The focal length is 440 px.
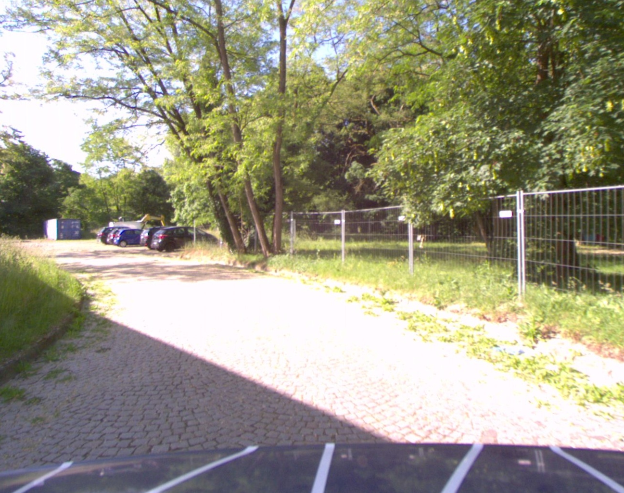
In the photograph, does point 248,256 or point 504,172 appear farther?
point 248,256

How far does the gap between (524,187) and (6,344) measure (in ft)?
26.9

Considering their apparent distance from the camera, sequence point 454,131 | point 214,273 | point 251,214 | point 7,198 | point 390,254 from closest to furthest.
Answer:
point 454,131 → point 214,273 → point 251,214 → point 390,254 → point 7,198

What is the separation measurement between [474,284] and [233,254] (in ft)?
40.9

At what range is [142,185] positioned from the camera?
70177 mm

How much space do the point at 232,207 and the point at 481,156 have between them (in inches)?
506

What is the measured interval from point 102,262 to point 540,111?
21.1 metres

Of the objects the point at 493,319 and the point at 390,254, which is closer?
the point at 493,319

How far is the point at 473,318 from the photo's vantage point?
7.05 meters

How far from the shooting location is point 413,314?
849 cm

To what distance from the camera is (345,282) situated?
11.8 metres

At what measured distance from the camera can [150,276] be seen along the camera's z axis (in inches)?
623

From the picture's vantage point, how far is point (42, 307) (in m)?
8.05

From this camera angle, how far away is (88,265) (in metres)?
21.0

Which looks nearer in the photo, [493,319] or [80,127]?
[493,319]

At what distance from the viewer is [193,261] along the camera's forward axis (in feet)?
74.3

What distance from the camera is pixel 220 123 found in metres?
14.5

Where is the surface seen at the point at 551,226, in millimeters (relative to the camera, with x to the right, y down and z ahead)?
(5339, -461, 9443)

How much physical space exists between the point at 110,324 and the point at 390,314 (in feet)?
17.2

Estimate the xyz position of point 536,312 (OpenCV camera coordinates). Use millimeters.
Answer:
(3389, 984, 6479)

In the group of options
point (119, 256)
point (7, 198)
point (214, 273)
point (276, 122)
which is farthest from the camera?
point (7, 198)

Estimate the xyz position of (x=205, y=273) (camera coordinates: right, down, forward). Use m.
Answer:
(-3.78, 0.95, 16.08)

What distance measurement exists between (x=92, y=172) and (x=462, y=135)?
71.1 meters
